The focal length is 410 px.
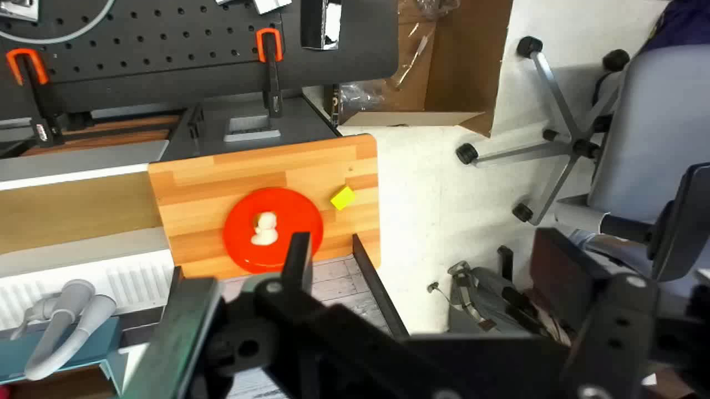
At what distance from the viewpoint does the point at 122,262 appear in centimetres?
73.7

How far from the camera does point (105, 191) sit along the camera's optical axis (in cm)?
75.7

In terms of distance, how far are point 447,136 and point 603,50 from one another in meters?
0.629

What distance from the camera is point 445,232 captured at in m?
1.481

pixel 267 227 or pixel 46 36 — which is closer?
pixel 46 36

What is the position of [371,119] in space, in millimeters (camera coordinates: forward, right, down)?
(1039, 41, -207)

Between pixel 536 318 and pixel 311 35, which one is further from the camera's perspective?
pixel 536 318

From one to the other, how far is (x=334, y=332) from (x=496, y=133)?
4.652 feet

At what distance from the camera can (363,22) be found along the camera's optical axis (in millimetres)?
566

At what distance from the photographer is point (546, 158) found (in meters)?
1.463

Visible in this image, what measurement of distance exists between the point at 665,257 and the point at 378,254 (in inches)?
21.91

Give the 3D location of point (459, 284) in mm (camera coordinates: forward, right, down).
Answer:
(1551, 398, 318)

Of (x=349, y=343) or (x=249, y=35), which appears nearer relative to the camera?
(x=349, y=343)

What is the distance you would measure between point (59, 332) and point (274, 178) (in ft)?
1.345

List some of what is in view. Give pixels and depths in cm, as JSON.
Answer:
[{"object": "orange-ended clamp", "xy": [273, 78], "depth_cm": 55.3}, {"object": "black perforated board", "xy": [156, 50], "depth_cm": 50.9}]

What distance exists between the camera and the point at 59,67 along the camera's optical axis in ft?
1.621

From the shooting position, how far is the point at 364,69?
0.594m

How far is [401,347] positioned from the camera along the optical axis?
84 mm
